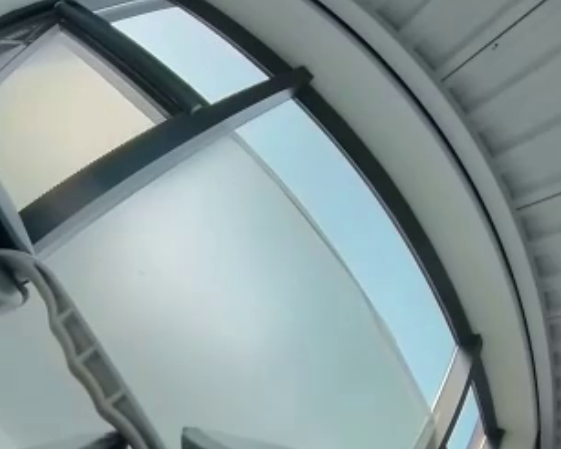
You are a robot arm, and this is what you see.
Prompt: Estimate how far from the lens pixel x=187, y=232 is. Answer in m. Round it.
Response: Roughly 0.82 m from the viewpoint.

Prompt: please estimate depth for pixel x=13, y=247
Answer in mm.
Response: It's about 99 mm away.

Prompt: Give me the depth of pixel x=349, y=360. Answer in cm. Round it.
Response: About 101 cm.

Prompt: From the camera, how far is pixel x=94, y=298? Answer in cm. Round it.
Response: 59 cm.

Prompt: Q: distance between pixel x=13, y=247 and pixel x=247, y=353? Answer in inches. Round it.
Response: Best guess: 31 in.

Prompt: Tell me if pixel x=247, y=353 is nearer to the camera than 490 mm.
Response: nope

